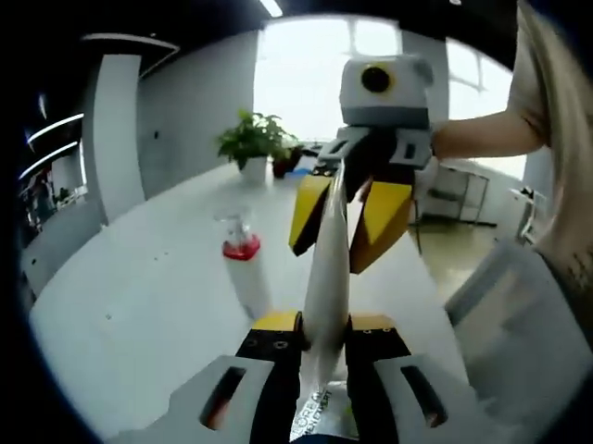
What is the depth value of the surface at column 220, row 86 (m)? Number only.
1.75
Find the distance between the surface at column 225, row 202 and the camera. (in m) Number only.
0.68
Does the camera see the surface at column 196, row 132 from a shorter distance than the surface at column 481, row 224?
yes
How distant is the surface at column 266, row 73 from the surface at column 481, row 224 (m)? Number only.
3.73
